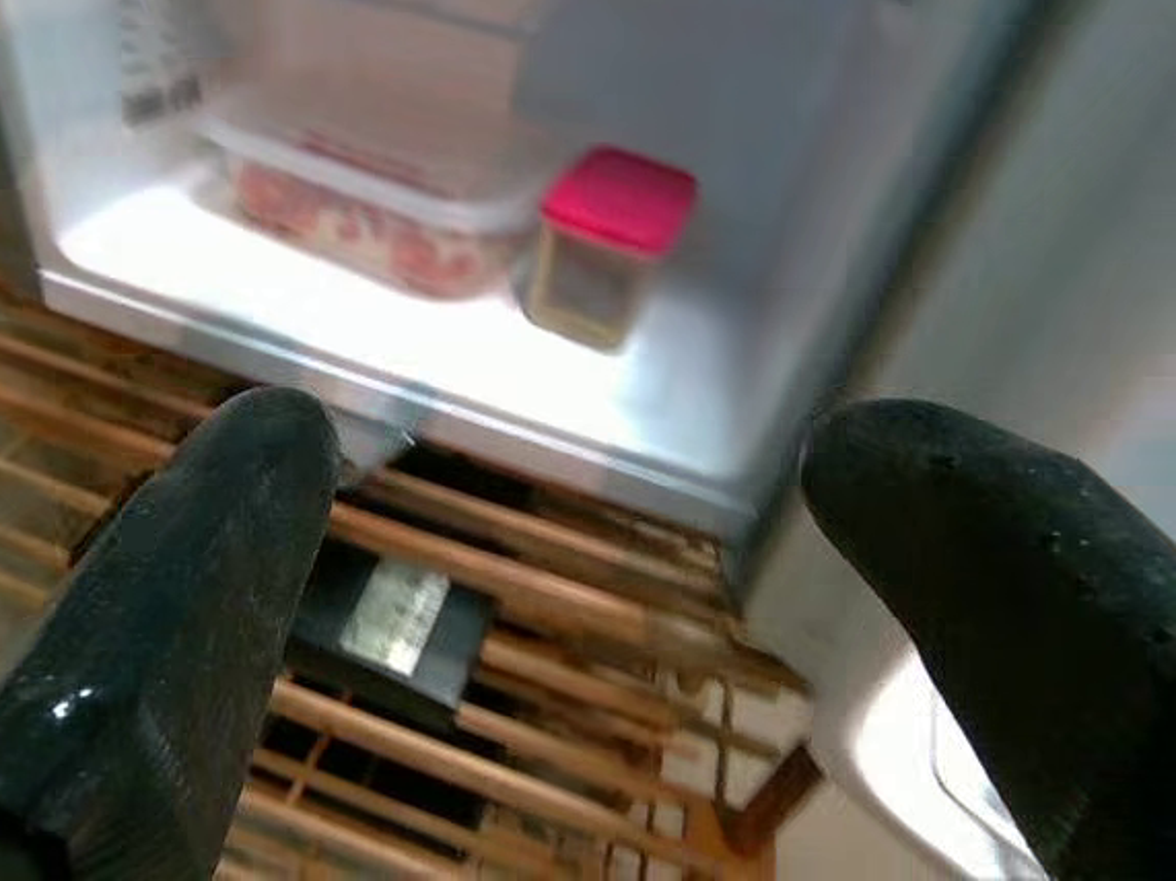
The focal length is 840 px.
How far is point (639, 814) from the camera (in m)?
0.46
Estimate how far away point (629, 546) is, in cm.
37.1
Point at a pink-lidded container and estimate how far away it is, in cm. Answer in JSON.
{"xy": [614, 213], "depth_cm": 38.4}
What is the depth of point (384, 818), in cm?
60.0
